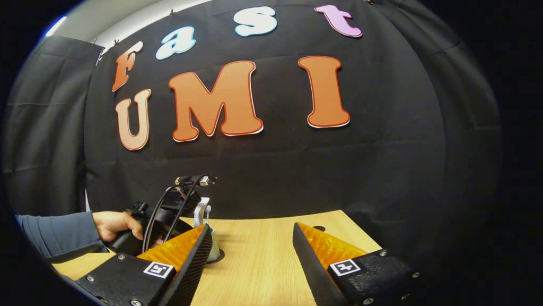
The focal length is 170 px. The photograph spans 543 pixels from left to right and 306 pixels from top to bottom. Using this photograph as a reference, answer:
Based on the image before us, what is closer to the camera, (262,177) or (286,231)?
(286,231)

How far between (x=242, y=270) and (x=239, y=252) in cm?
8.8

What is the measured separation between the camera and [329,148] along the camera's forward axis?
0.551 m

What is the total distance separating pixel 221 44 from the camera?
53.4 cm

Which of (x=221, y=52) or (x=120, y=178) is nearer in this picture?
(x=221, y=52)

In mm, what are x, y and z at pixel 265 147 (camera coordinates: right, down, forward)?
(-20, -21, 569)

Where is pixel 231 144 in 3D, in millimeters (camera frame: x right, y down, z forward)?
(-136, -34, 576)

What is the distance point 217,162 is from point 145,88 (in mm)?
541

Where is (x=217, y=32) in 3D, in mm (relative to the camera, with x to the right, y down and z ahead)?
(-212, -600, 531)

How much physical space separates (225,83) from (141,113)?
1.412ft

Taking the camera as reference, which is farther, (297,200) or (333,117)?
(297,200)

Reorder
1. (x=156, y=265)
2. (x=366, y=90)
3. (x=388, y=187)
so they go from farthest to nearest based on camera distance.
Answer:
(x=388, y=187) → (x=366, y=90) → (x=156, y=265)

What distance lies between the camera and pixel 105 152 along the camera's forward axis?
0.609 meters

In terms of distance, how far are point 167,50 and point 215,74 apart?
36.5 centimetres

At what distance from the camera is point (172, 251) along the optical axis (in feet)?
0.273

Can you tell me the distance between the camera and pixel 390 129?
50.7 centimetres

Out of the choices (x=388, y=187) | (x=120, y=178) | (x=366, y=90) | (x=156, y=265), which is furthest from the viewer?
(x=120, y=178)

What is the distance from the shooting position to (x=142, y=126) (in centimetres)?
59.1

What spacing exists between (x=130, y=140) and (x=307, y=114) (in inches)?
31.51

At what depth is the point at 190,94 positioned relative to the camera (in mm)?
554

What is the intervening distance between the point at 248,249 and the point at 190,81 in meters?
0.692

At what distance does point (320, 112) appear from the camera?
0.527 metres

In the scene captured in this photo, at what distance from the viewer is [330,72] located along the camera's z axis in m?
0.501
